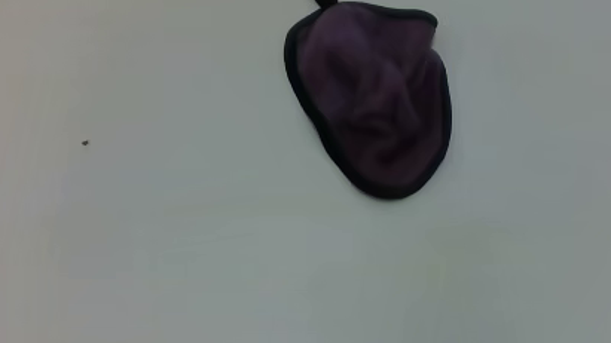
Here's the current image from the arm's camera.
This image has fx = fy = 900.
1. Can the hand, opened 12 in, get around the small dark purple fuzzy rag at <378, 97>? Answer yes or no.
yes
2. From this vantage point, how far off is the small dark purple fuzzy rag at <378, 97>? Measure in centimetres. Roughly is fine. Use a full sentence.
The small dark purple fuzzy rag at <378, 97> has a depth from the camera of 58 cm.
